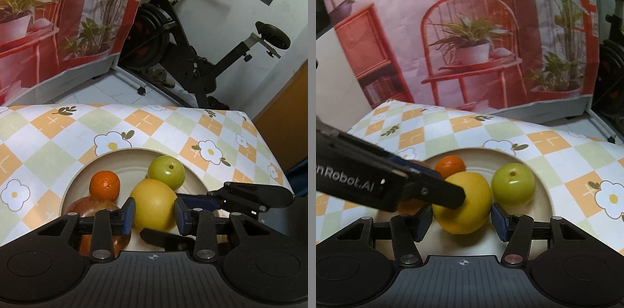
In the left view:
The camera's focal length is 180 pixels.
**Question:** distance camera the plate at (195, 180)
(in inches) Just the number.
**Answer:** 9.6

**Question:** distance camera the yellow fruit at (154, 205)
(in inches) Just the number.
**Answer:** 5.9

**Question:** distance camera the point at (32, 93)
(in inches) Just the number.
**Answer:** 25.2

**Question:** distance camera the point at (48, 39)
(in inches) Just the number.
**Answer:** 20.1

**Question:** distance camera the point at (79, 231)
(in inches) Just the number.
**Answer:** 3.3

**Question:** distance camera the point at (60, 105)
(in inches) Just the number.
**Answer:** 11.1

